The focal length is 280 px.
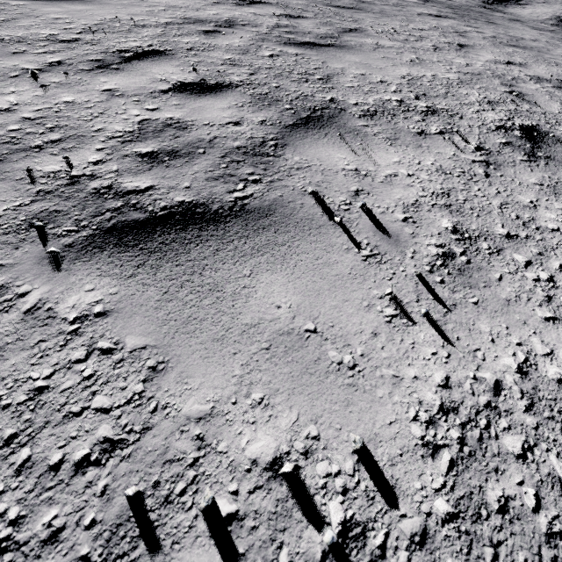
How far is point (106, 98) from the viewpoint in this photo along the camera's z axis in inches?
93.2

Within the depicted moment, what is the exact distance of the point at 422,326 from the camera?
1.26 meters

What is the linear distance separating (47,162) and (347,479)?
2.33 metres

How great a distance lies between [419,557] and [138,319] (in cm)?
122

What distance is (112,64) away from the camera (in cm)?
285

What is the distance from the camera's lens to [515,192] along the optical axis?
204 centimetres

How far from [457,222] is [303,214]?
0.98m

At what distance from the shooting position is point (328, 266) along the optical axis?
1432 mm

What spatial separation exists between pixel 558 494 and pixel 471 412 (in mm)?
311

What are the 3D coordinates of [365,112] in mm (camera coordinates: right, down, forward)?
(823, -1633, 2729)

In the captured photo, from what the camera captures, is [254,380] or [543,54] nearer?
[254,380]

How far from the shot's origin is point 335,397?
40.8 inches

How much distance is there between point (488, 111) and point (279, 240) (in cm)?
320

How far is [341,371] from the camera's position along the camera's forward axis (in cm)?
109

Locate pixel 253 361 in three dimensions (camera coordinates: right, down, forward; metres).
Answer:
(-0.11, 0.31, 1.09)

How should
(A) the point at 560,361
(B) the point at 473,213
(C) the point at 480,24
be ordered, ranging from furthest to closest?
(C) the point at 480,24
(B) the point at 473,213
(A) the point at 560,361

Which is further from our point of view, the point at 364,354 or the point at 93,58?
the point at 93,58

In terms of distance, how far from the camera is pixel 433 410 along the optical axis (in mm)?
1035

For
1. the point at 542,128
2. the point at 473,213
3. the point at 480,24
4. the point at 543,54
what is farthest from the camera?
the point at 480,24

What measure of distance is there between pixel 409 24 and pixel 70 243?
856cm

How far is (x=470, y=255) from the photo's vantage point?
1.58m

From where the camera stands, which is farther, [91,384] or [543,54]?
[543,54]

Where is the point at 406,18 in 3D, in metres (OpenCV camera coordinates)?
(3.04, -6.36, 6.82)
